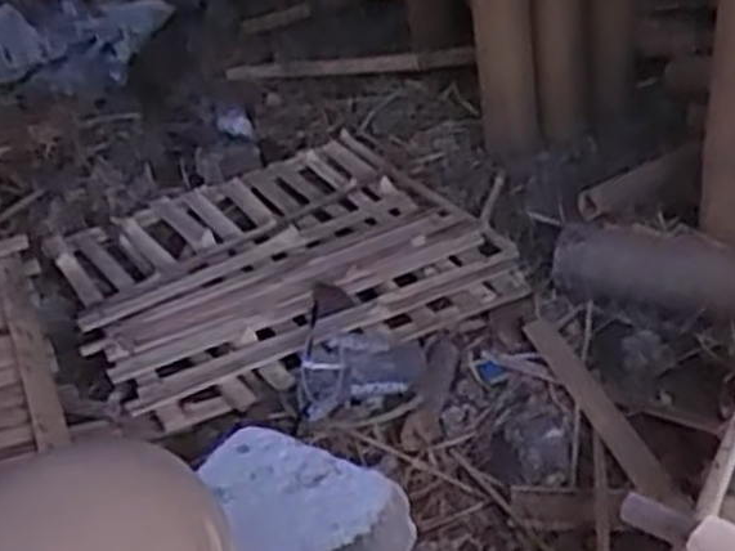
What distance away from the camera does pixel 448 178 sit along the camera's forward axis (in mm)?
1560

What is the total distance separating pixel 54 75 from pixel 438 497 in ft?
3.533

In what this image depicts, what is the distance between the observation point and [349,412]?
111.4 cm

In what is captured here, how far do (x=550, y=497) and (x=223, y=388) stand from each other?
14.77 inches

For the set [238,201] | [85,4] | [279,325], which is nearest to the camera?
[279,325]

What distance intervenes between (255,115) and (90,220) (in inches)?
16.50

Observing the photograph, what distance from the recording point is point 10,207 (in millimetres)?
1423

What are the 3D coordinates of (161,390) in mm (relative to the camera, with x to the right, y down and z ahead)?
(-229, 128, 1145)

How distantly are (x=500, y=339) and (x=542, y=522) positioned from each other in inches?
10.16

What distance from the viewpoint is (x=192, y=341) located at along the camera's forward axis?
3.957 feet

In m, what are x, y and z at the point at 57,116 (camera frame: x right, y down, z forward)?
(-0.489, -0.251, 1.626)

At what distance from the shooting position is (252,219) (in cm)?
141.8

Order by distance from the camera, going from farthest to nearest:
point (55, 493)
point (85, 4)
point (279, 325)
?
point (85, 4)
point (279, 325)
point (55, 493)

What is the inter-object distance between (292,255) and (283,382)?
0.241 m

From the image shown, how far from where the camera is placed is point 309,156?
154.8 cm

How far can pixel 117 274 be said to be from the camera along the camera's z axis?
136.1cm

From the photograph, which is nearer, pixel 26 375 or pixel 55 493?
pixel 55 493

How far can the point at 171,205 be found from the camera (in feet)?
4.751

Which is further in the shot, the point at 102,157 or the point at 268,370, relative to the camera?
the point at 102,157

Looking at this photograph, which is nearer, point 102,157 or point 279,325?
point 279,325

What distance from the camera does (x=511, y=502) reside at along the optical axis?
1.037 metres

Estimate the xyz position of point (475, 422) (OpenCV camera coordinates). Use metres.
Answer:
(0.118, 0.161, 1.122)

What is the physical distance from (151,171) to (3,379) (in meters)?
0.525
